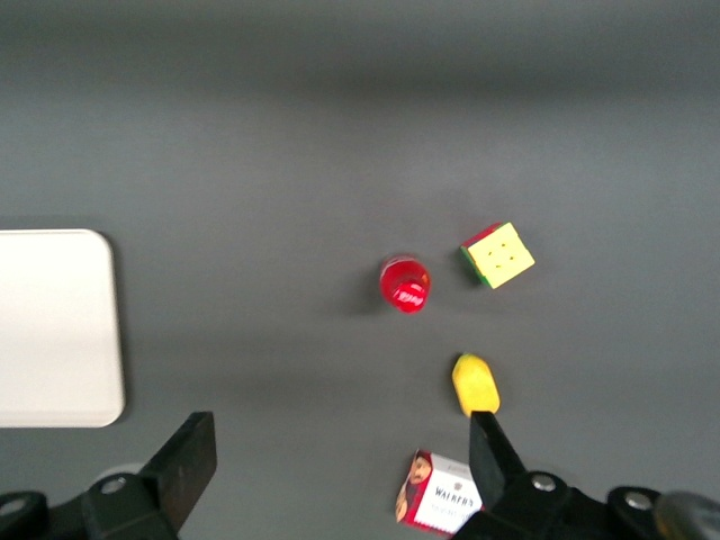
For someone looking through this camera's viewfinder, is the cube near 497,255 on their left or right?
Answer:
right
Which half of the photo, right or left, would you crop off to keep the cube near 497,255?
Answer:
left
